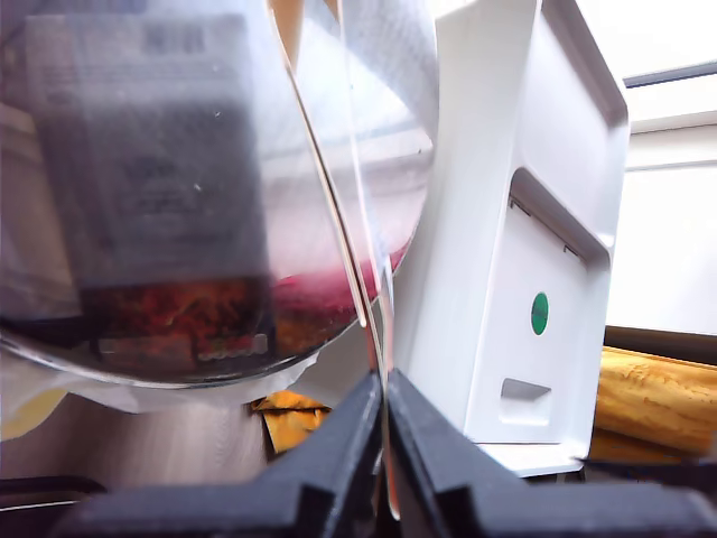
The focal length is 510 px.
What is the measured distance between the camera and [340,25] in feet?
0.77

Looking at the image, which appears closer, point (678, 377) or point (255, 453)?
point (678, 377)

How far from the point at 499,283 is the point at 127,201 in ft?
0.85

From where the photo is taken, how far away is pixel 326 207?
0.23m

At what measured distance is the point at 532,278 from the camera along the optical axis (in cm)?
40.7

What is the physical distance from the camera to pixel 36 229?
14.8 centimetres

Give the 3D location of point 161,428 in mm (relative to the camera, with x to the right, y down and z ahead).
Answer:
(-362, 259, 880)

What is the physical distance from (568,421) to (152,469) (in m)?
0.71

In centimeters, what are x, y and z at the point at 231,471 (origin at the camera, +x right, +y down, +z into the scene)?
(-27.5, 37.9, 100.0)

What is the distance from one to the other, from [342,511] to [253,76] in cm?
17.4

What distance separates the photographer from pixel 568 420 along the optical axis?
47.0 cm

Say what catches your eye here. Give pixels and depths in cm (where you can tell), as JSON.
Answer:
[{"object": "sleeve", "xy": [337, 224]}, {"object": "yellow scrap", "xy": [294, 409], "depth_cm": 110.2}]

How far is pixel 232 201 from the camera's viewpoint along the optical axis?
0.646 feet

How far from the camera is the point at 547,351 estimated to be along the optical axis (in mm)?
432

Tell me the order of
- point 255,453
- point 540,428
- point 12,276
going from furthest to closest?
point 255,453 → point 540,428 → point 12,276

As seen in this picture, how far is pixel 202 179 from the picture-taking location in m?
0.19

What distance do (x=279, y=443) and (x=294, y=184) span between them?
0.95 m

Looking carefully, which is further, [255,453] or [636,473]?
[255,453]
